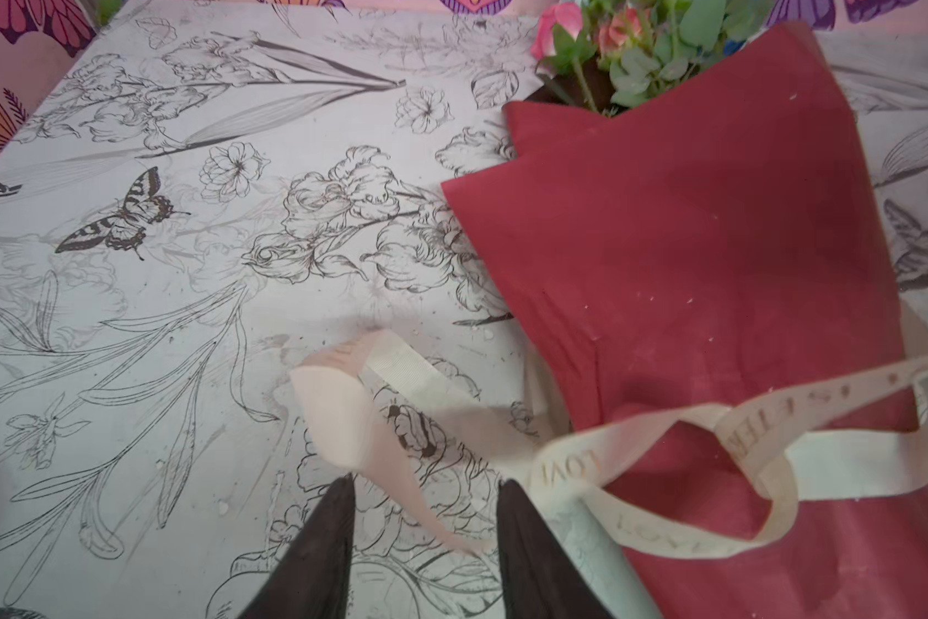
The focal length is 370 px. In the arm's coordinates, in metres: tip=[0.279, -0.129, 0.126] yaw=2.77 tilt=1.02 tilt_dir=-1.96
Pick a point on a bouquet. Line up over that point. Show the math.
Bouquet: pixel (718, 286)
Going straight down, the gripper lands at: (415, 520)
Gap right in the image ≈ 0.178 m
Gap up in the image ≈ 0.108 m
Image right, in the arm's axes = (cos(yaw), sin(yaw)) = (cos(2.77), sin(2.77)) = (-0.932, 0.363)
Image up, in the arm's axes = (-sin(yaw), cos(yaw)) = (-0.363, -0.932)
Move = gap right · image right + gap up · image up = 0.178 · (-0.932, 0.363) + 0.108 · (-0.363, -0.932) = (-0.205, -0.036) m
Goal = tip + move = (0.279, -0.129) + (-0.205, -0.036) = (0.074, -0.165) m
Length of the move = √((-0.205)² + (-0.036)²) = 0.208 m
Lined up to begin with (within 0.02 m)? 0.208 ≥ 0.02, so no
